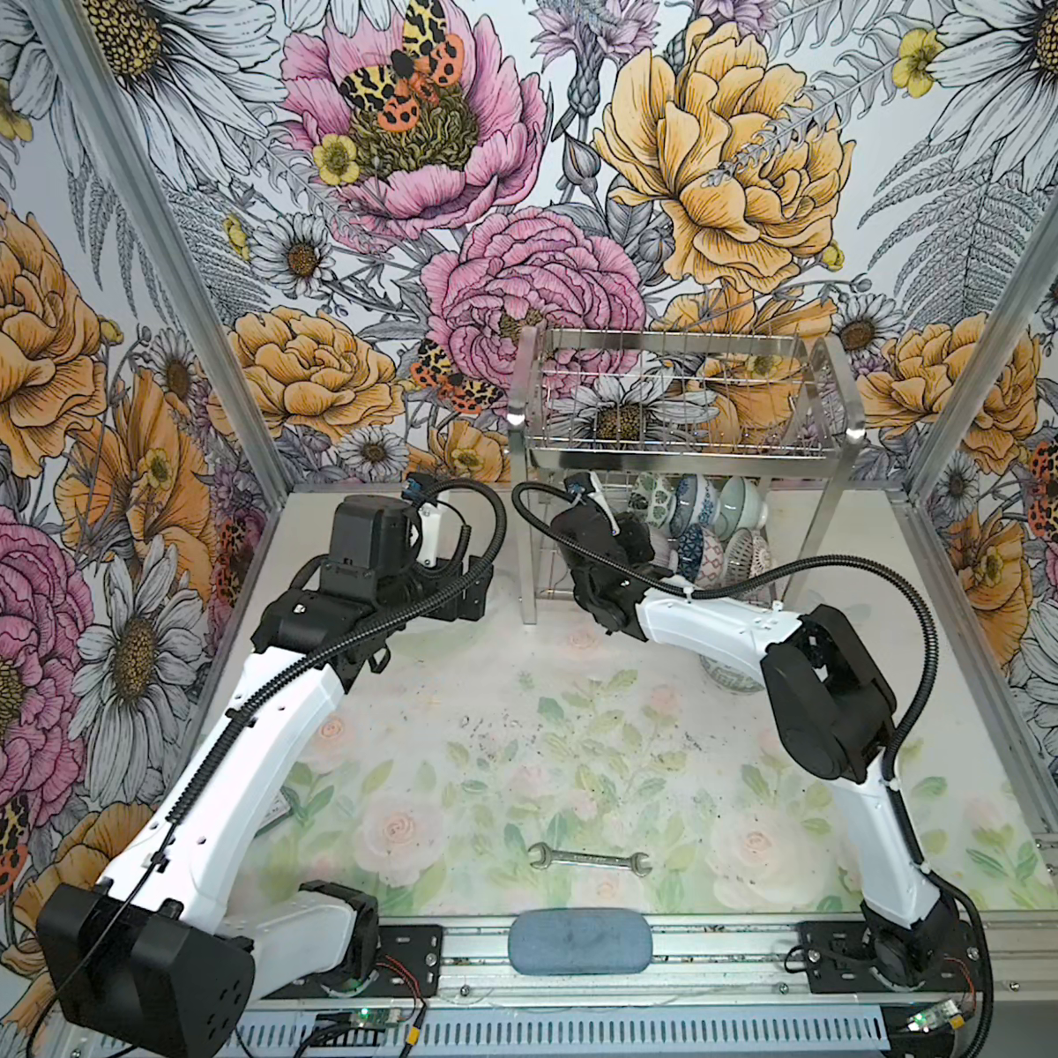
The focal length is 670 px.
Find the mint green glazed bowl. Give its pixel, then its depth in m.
(741, 504), 1.052 m
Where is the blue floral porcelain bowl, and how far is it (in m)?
(707, 495), 1.053 m
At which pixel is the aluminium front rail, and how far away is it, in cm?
(1036, 957), 78.3 cm
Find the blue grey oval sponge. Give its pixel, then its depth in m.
(540, 942), 0.745 m
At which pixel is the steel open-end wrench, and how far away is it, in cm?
(548, 854), 82.2 cm
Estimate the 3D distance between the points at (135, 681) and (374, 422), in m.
0.531
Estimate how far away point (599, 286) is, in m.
0.976
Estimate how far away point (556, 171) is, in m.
0.856
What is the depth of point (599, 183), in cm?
87.4
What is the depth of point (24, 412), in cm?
67.9
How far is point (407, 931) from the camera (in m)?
0.767
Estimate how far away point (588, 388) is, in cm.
110.9
